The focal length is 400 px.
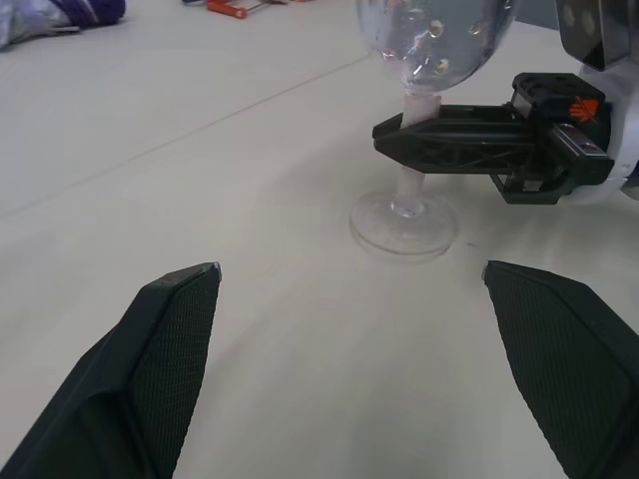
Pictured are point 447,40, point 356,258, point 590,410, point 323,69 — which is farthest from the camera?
point 323,69

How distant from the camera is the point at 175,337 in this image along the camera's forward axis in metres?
0.073

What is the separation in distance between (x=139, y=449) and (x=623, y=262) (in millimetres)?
270

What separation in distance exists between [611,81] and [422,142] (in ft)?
0.305

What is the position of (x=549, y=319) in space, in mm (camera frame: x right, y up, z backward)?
(45, -15, -76)

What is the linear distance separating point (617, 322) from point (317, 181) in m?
0.220

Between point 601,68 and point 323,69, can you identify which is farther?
point 323,69

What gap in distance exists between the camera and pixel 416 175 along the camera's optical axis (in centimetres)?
22.0

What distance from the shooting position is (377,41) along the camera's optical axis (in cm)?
16.3

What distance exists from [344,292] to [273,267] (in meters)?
0.042

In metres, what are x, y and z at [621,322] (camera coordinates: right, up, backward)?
(0.052, -0.014, -0.067)

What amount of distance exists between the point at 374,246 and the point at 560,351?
16.1cm

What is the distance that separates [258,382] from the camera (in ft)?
0.550

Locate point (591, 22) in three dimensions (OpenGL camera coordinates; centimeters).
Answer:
(12.1, 9.8, -17.4)

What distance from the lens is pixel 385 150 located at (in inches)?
7.73

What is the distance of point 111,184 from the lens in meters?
0.259

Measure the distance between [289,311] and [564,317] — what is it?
0.140 m

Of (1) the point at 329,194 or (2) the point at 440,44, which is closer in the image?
(2) the point at 440,44

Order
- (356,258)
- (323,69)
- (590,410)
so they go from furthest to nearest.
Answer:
1. (323,69)
2. (356,258)
3. (590,410)

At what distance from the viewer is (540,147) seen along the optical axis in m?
0.184

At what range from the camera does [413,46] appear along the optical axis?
0.526 ft

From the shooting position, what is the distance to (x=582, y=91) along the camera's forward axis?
0.183 meters

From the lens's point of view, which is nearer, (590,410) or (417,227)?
(590,410)
